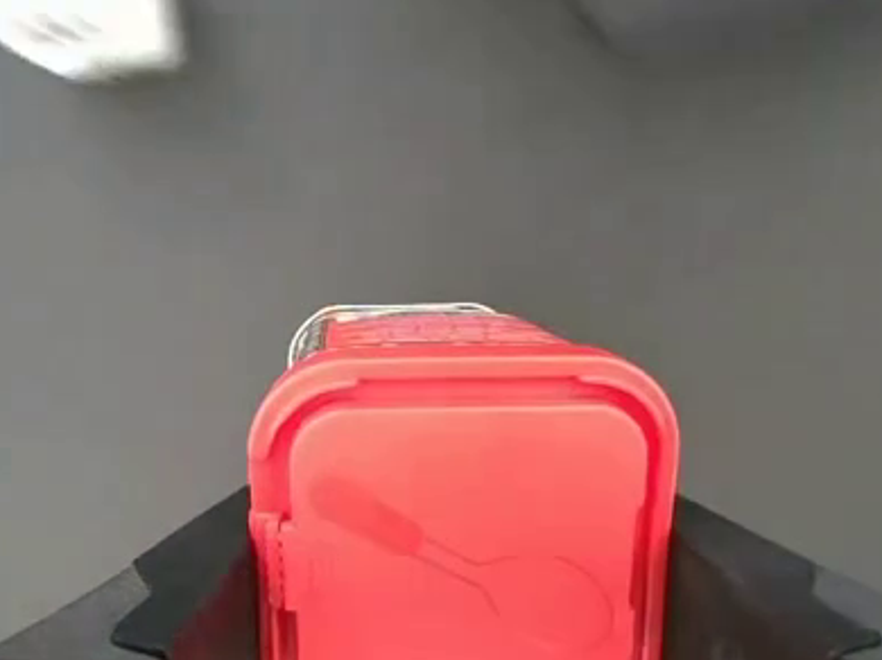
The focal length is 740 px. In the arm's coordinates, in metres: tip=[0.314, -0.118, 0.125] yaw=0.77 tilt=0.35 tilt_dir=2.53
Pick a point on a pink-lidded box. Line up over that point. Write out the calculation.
Pink-lidded box: at (457, 552)
Going straight down, the gripper lands at: (446, 520)
Gap right in the picture ≈ 0.001 m
Gap up in the picture ≈ 0.002 m
Picture right, in the arm's axes = (cos(yaw), sin(yaw)) = (cos(0.77), sin(0.77)) = (0.718, 0.696)
Picture up, in the arm's axes = (-sin(yaw), cos(yaw)) = (-0.696, 0.718)
Move = gap right × picture right + gap up × picture up = 0.001 × (0.718, 0.696) + 0.002 × (-0.696, 0.718) = (-0.001, 0.002) m
Target = tip + move = (0.314, -0.118) + (-0.001, 0.002) = (0.313, -0.116) m
Distance to move = √((-0.001)² + 0.002²) = 0.002 m
Lined up before moving (within 0.02 m)? 0.002 < 0.02, so yes
